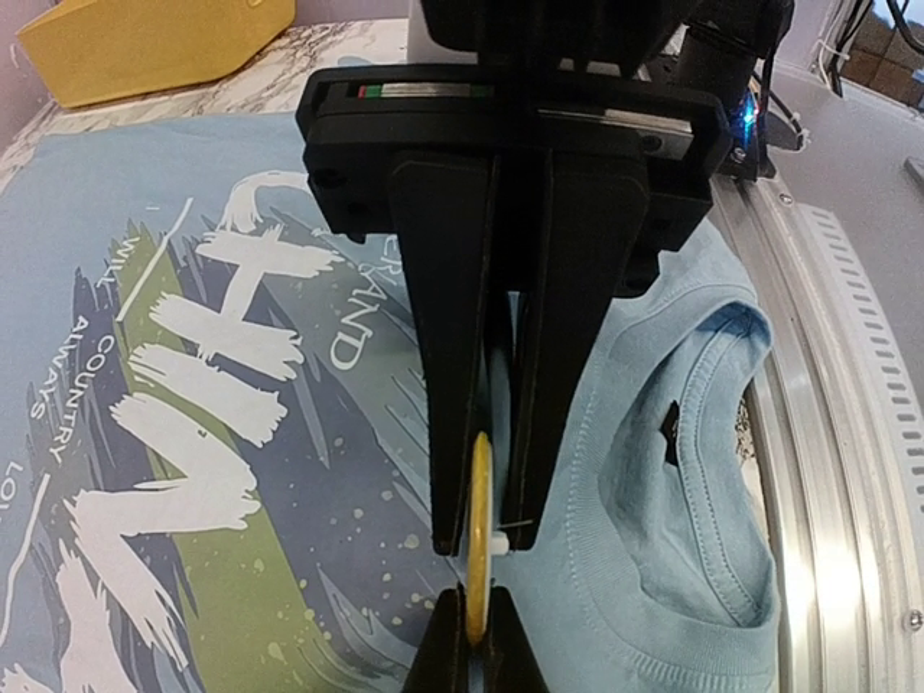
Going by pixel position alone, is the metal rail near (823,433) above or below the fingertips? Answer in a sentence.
The metal rail near (823,433) appears above the fingertips in the image.
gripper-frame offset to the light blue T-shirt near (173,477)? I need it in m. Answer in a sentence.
In the end effector's frame, the offset from the fingertips to the light blue T-shirt near (173,477) is 0.126 m to the left, 0.032 m down and 0.075 m forward.
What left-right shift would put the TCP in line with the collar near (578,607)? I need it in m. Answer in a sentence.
Measured left/right from the fingertips, the collar near (578,607) sits 0.036 m to the right.
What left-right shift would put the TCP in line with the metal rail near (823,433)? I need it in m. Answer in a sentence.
Measured left/right from the fingertips, the metal rail near (823,433) sits 0.170 m to the right.
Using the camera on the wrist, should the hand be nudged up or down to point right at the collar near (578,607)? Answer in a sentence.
To point straight at the collar near (578,607), the robot's hand shifts in its camera picture down.
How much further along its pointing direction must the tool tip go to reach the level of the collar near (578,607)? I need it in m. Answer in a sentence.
The along-axis distance from the fingertips to the collar near (578,607) works out to 0.039 m.
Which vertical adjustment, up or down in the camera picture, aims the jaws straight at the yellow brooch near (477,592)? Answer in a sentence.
To point straight at the yellow brooch near (477,592), the robot's hand shifts in its camera picture up.
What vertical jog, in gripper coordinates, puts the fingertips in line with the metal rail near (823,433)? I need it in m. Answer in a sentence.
The up/down offset of the metal rail near (823,433) from the tool axis, in the gripper's own frame, is 0.027 m down.
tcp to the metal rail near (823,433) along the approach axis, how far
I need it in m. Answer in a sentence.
Counting only the direction the gripper points, the metal rail near (823,433) is ahead of the jaw tips by 0.097 m.
